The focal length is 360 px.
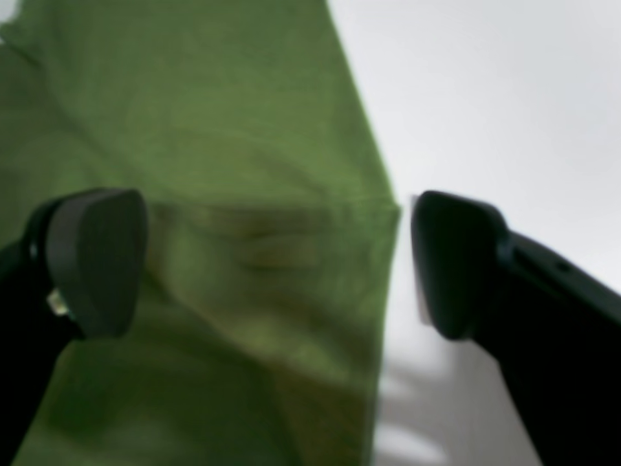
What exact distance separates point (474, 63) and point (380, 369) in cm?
11.9

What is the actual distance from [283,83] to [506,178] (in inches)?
3.93

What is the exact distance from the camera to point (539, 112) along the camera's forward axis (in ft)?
0.419

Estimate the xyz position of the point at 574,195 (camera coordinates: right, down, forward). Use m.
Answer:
(0.085, -0.012, 0.123)

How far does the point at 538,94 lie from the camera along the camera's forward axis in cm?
12.8

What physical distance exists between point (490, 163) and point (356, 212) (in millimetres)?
49

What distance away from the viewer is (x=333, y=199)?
14.5 centimetres

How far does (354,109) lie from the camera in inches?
5.89

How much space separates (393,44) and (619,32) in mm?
71

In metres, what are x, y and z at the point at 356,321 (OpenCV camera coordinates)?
(0.017, 0.035, 0.140)

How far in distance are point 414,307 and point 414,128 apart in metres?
0.068

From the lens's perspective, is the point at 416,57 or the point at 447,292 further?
the point at 416,57

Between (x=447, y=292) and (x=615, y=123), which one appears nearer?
(x=447, y=292)

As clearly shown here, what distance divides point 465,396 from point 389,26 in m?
0.144

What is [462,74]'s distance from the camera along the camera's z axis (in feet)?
0.448

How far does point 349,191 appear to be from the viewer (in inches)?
5.69

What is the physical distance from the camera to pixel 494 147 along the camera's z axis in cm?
13.2

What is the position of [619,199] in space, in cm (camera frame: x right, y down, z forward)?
(9.6, -1.0, 11.9)

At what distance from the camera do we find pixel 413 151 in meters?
0.140

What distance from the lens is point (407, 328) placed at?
13.8 centimetres

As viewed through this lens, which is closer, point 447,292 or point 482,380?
point 447,292
